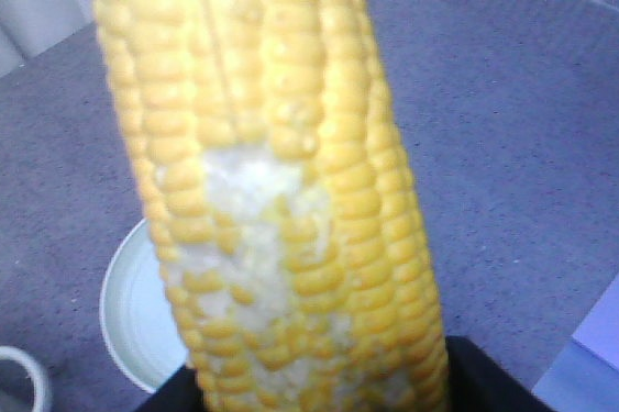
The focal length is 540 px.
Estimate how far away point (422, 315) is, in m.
0.10
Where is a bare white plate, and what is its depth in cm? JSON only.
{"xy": [147, 348], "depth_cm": 42.5}
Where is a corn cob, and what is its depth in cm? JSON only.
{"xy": [264, 147], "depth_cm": 8.7}
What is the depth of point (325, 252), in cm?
9.2
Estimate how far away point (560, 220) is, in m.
0.49
